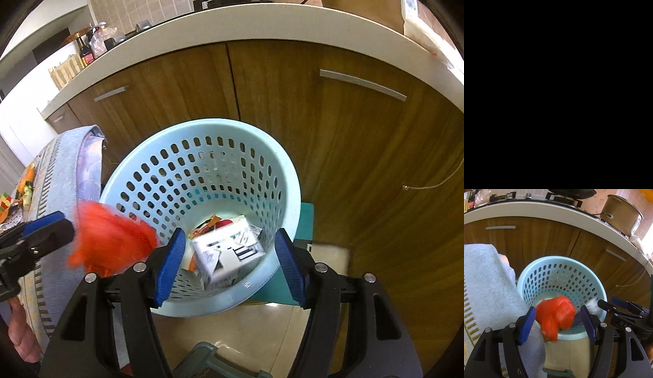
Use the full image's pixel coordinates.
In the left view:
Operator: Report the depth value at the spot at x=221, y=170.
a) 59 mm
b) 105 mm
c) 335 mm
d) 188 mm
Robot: c)
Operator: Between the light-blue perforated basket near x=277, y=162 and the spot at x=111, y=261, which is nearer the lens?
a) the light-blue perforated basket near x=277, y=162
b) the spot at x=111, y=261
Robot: b)
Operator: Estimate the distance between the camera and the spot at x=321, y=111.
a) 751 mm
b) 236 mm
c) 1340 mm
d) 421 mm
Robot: b)
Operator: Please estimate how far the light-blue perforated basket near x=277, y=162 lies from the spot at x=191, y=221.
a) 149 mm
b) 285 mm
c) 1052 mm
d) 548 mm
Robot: b)
